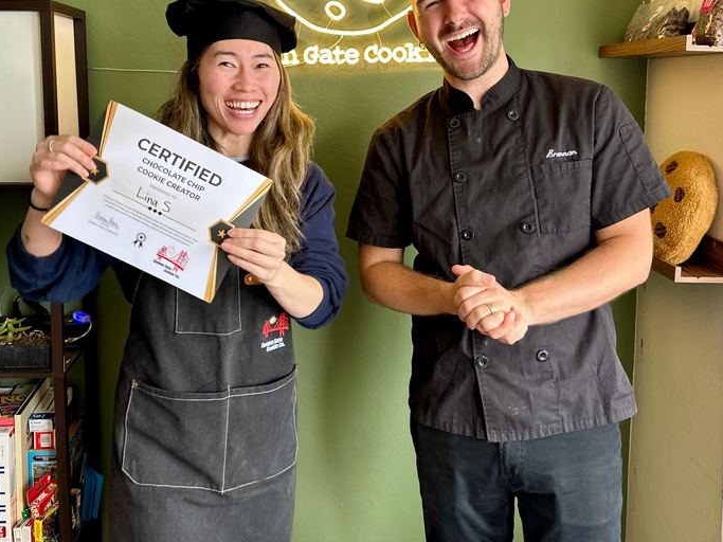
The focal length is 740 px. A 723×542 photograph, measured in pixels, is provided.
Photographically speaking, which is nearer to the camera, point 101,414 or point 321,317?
point 321,317

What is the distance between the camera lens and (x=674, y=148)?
6.90 ft

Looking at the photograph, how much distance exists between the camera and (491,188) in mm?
1693

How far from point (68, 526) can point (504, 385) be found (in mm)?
1245

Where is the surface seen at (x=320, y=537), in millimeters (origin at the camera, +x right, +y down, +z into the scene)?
(-137, 882, 2434)

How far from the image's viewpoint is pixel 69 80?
200 centimetres

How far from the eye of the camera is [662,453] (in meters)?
2.20

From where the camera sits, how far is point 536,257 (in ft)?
5.45

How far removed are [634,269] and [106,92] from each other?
1547mm

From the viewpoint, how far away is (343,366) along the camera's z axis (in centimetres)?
237

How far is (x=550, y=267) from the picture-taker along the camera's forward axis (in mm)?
1667

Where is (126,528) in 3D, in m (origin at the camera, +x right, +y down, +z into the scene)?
(-0.52, 0.57, 1.61)

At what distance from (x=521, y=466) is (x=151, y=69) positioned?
1.52m

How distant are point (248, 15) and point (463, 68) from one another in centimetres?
49

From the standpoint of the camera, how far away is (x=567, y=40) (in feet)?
7.24

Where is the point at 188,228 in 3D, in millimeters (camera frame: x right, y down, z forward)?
(-353, -88, 1498)

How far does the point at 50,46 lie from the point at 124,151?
1.72 ft

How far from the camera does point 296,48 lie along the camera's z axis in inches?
85.4

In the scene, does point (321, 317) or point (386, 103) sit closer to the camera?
point (321, 317)

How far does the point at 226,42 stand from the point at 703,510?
170 centimetres
